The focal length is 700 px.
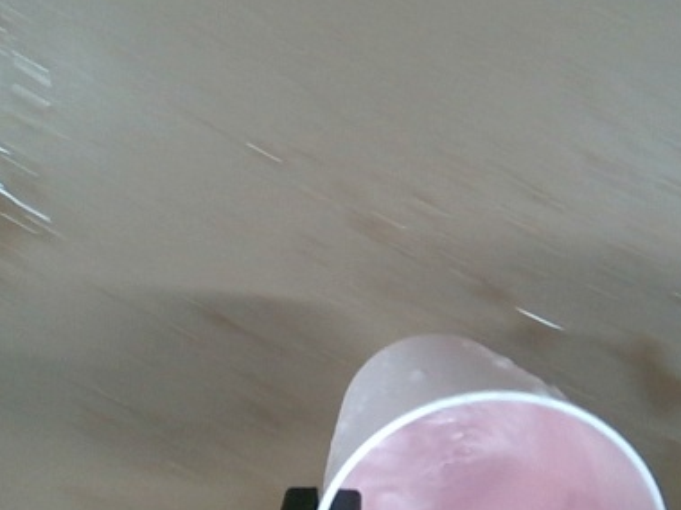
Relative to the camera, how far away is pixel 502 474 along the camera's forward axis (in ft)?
0.668

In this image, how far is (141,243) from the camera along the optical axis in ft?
0.938

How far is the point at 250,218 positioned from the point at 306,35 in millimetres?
75

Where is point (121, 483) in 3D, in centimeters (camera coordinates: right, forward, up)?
(-9.4, 29.8, -9.9)

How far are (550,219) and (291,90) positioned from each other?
119mm

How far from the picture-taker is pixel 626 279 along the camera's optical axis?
0.963 ft

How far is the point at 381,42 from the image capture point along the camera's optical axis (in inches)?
10.99

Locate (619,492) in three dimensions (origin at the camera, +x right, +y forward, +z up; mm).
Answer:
(65, 156, -55)

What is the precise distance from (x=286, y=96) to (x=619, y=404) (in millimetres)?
195

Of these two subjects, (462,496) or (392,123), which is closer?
(462,496)

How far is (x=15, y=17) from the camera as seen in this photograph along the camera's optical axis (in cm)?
27.4

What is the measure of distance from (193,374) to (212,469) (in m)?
0.043

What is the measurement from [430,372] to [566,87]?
0.164 metres

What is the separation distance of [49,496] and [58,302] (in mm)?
86

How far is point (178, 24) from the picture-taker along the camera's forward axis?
0.906 ft

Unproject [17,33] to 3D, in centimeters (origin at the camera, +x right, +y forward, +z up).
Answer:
(-12.4, 27.5, 8.5)

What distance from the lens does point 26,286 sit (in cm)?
28.6

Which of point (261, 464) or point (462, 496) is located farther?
point (261, 464)

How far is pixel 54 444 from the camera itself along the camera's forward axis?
0.967 ft

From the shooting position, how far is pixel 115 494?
29.8 cm

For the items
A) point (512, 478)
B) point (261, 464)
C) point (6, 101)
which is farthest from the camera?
point (261, 464)

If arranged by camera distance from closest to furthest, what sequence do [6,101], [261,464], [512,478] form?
[512,478], [6,101], [261,464]

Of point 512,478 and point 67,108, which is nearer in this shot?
point 512,478
